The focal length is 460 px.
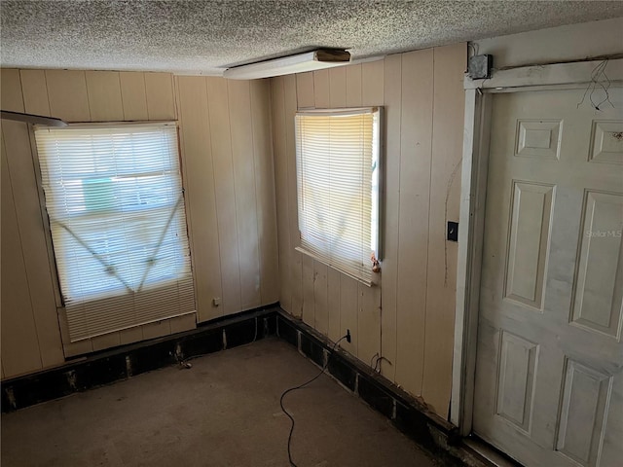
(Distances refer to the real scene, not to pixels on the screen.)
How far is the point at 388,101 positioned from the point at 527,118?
0.89 meters

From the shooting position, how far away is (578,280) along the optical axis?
2.01m

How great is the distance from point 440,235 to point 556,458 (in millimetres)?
1226

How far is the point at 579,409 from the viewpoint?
2.10 m

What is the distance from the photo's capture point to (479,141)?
90.2 inches

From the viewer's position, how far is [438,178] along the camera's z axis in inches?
100

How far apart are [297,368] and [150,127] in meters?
2.22

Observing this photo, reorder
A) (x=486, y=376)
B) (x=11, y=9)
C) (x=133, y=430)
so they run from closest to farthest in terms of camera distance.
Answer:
(x=11, y=9) < (x=486, y=376) < (x=133, y=430)

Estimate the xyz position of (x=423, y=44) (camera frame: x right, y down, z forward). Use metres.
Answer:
(0.55, -0.93, 2.27)

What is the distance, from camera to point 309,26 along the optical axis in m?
1.59

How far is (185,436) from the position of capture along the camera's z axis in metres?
3.04

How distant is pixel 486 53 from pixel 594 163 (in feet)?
2.37

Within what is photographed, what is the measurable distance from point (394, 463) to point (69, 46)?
275cm

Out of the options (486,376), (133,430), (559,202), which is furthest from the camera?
(133,430)

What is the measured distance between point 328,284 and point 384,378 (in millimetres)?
851

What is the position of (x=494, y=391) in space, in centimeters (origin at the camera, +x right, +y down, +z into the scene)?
(99, 86, 251)

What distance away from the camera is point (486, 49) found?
7.18ft

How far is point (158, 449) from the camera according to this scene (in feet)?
9.61

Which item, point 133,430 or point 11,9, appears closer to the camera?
point 11,9

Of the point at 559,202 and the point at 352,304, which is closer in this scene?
the point at 559,202

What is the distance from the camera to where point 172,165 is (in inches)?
143

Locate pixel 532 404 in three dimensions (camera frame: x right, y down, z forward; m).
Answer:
(1.11, 0.85, 2.31)

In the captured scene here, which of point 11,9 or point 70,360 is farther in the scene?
point 70,360
